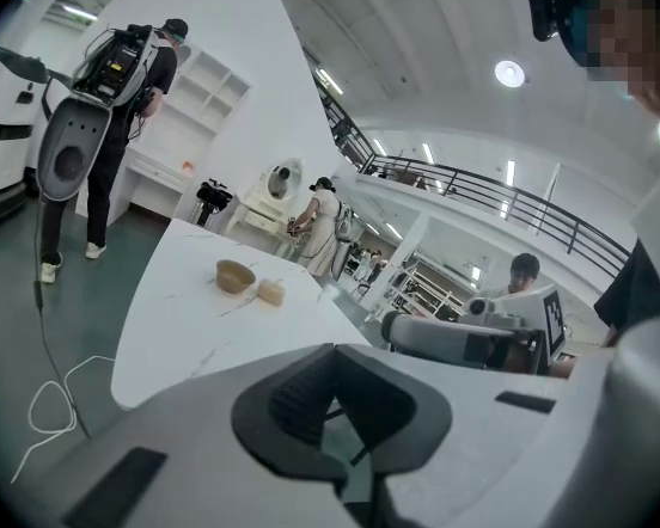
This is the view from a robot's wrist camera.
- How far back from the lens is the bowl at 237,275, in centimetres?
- 50.2 cm.
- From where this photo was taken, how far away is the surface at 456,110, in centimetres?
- 302.7 cm.
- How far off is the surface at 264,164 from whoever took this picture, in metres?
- 2.102 m.
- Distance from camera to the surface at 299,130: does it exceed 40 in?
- Yes.
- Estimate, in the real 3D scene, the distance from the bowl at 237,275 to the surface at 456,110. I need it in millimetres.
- 5699 mm.
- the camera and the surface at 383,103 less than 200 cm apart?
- No.
